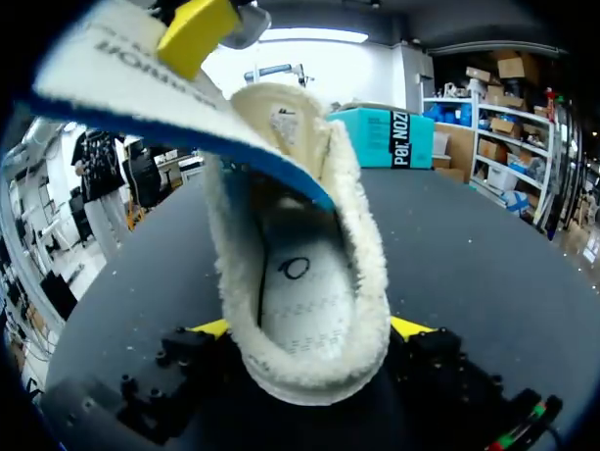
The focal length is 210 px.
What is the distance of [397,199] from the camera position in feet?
0.91

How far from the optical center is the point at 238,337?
6.2 centimetres

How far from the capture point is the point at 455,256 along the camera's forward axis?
0.15 m

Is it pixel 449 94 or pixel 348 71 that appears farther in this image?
pixel 348 71

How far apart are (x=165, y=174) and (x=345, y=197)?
2.86m

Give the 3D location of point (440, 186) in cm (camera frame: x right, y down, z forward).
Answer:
(28.0, -8.3, 33.6)

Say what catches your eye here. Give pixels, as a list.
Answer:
- insole [129, 70]
- fleece-lined shoe [302, 274]

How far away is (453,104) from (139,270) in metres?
3.77

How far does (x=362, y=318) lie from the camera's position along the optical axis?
0.06 m

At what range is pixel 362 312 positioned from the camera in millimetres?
66

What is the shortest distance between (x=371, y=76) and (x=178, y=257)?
4045 mm

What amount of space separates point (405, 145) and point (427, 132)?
0.271ft

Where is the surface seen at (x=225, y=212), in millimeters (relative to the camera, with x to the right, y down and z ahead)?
(-35, -6, 91)

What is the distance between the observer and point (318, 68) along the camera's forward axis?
265.5 cm

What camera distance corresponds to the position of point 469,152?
5.199ft

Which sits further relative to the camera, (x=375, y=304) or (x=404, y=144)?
(x=404, y=144)

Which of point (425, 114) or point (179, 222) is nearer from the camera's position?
point (179, 222)

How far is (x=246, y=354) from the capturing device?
58 millimetres
